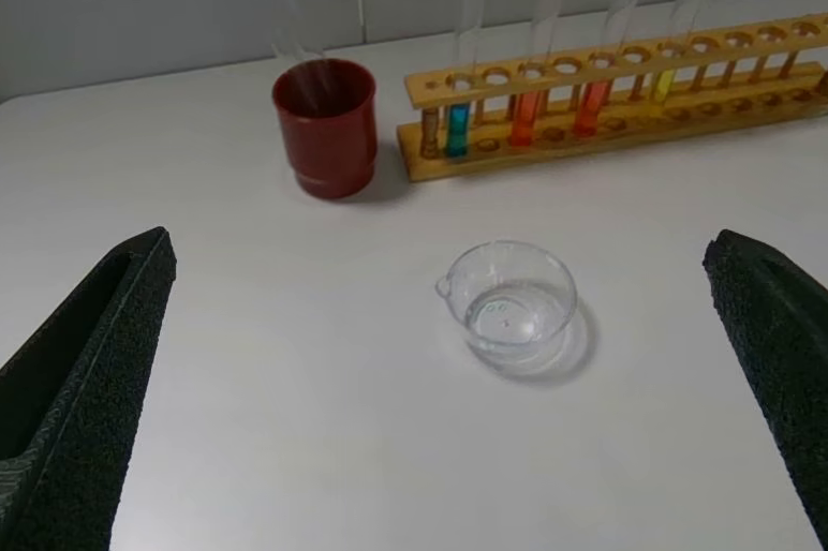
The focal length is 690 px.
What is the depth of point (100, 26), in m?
0.678
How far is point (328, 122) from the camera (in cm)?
51.3
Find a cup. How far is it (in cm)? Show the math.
Position in the image: (322, 90)
Edge pixels: (322, 59), (327, 198)
Apparent span = sqrt((327 - 322)^2 + (198 - 59)^2) = 139 px
Real span ≈ 11.0 cm
Depth = focal length * real span / apparent span = 690 * 11.0 / 139 = 54.6 cm
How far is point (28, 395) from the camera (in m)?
0.084
